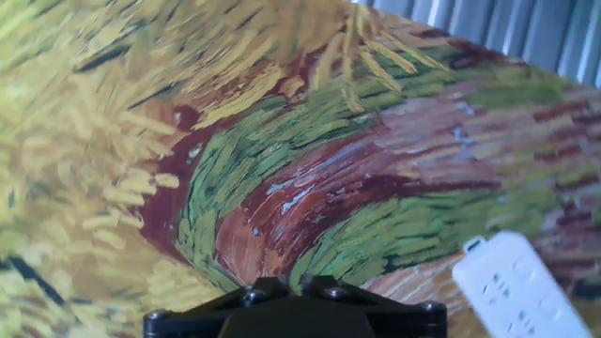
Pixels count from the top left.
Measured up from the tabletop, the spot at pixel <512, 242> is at 28 mm.
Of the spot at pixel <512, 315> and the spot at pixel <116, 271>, the spot at pixel <116, 271> is lower.
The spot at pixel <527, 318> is 28 mm above the tabletop.
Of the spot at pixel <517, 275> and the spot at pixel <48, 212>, the spot at pixel <48, 212> is lower.
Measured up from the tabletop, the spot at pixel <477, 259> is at 26 mm.
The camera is 422 mm above the tabletop.
